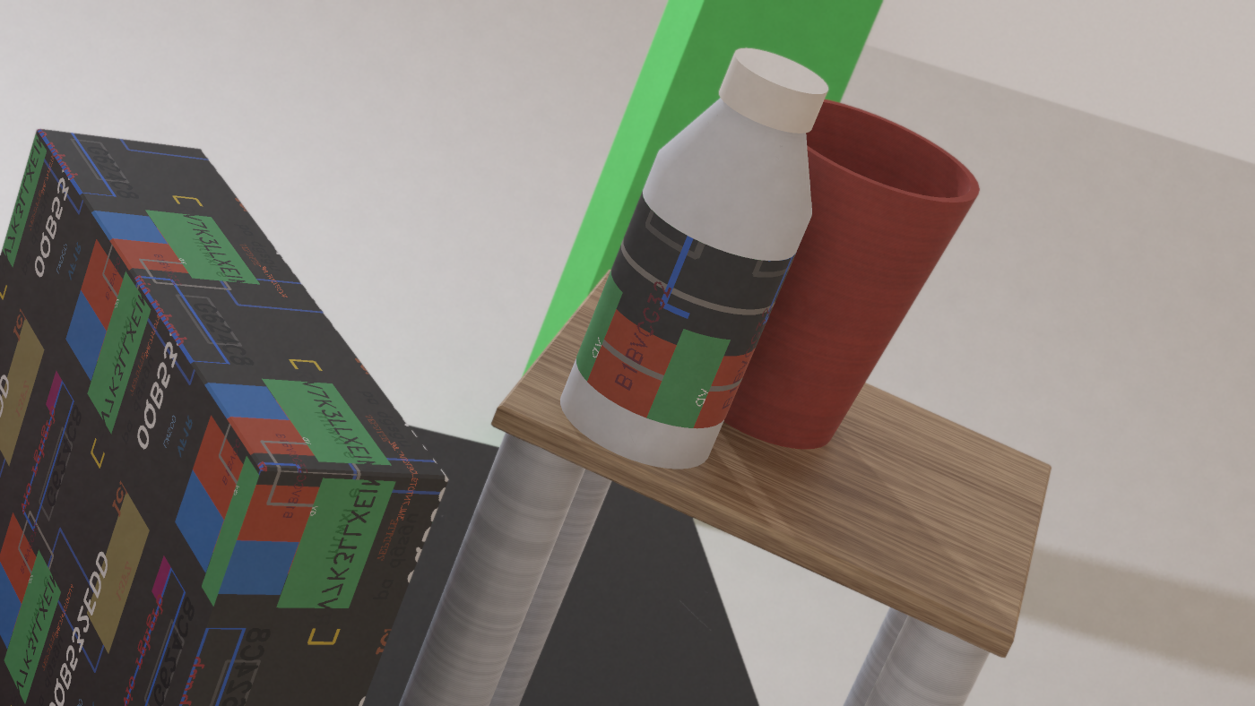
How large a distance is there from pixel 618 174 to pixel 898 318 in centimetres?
239.5

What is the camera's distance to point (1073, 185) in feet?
17.701

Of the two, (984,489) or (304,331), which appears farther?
(984,489)

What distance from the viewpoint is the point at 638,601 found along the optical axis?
50.41 inches

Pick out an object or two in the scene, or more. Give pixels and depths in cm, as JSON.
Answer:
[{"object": "cup", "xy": [850, 272], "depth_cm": 79.8}]

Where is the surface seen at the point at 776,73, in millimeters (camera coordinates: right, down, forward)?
(44, -83, 754)

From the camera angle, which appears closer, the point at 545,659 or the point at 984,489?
the point at 984,489

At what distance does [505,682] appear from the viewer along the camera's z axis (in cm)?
95.2

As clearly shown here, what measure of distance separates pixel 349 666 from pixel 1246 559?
3.392 meters

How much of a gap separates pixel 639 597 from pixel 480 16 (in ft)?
12.368

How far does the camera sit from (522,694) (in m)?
0.963

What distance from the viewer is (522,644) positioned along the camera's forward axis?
94.5 centimetres

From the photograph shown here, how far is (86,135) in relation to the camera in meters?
0.804

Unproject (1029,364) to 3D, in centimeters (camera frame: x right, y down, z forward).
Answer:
(68.5, 1.9, 434.9)

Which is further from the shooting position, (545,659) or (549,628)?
(545,659)

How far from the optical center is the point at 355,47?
14.897 ft

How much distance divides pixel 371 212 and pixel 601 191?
0.733m

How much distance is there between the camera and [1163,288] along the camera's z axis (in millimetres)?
4993
